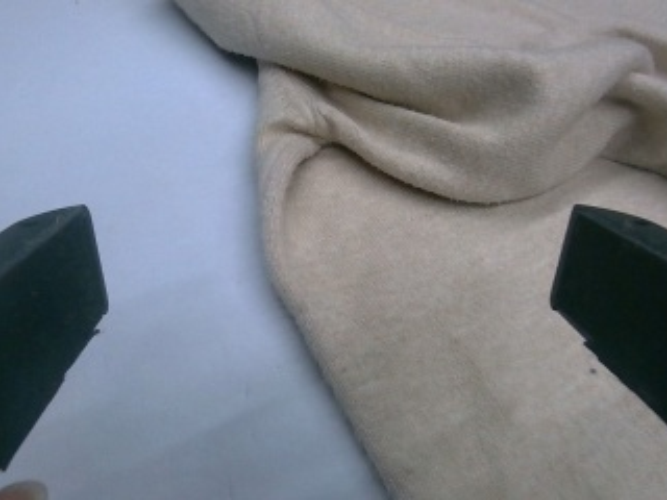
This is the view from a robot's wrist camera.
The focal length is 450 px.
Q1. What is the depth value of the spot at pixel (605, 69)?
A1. 16.7 centimeters.

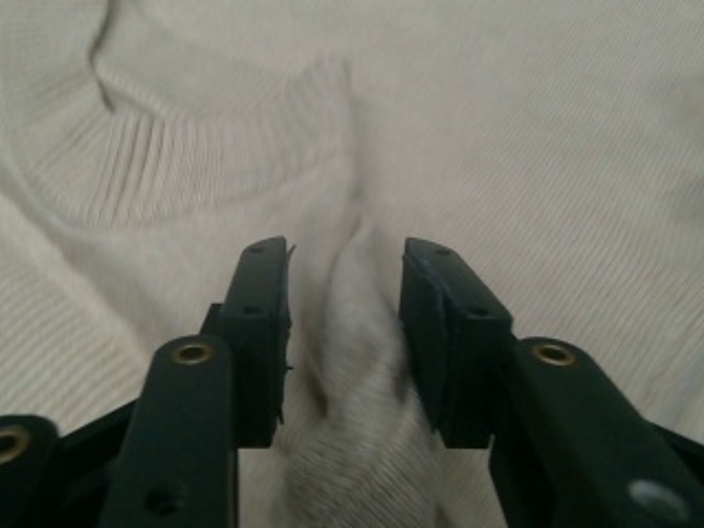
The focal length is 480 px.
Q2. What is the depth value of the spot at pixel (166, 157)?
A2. 16.6 centimeters.

